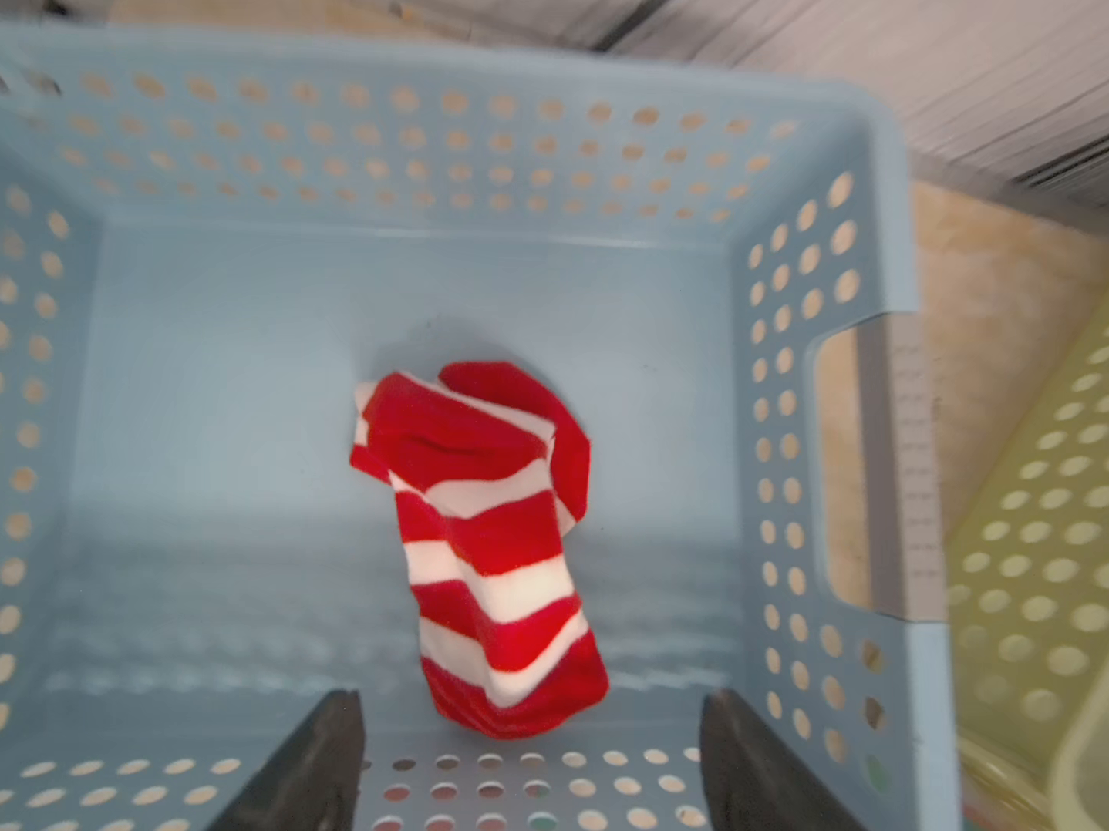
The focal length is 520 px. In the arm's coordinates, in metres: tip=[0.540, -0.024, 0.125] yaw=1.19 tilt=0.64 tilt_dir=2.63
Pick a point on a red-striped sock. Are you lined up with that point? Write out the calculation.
Red-striped sock: pixel (480, 533)
Going straight down, the gripper lands at: (498, 631)
Gap right in the picture ≈ -0.005 m
Gap up in the picture ≈ 0.027 m
Picture right, in the arm's axes = (cos(yaw), sin(yaw)) = (cos(1.19), sin(1.19)) = (0.372, 0.928)
Picture up, in the arm's axes = (-sin(yaw), cos(yaw)) = (-0.928, 0.372)
Move = gap right * picture right + gap up * picture up = -0.005 * (0.372, 0.928) + 0.027 * (-0.928, 0.372) = (-0.027, 0.005) m
Target = tip + move = (0.540, -0.024) + (-0.027, 0.005) = (0.513, -0.019) m
Distance to move = sqrt((-0.027)^2 + 0.005^2) = 0.027 m
Lined up (within 0.02 m)? 0.027 >= 0.02, so no
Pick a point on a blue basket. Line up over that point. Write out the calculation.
Blue basket: pixel (399, 156)
Going straight down, the gripper lands at: (498, 631)
Gap right in the picture ≈ -0.034 m
Gap up in the picture ≈ 0.146 m
Picture right, in the arm's axes = (cos(yaw), sin(yaw)) = (cos(1.19), sin(1.19)) = (0.372, 0.928)
Picture up, in the arm's axes = (-sin(yaw), cos(yaw)) = (-0.928, 0.372)
Move = gap right * picture right + gap up * picture up = -0.034 * (0.372, 0.928) + 0.146 * (-0.928, 0.372) = (-0.148, 0.023) m
Target = tip + move = (0.540, -0.024) + (-0.148, 0.023) = (0.392, -0.001) m
Distance to move = sqrt((-0.148)^2 + 0.023^2) = 0.150 m
Lined up to begin with (within 0.02 m)? 0.150 >= 0.02, so no
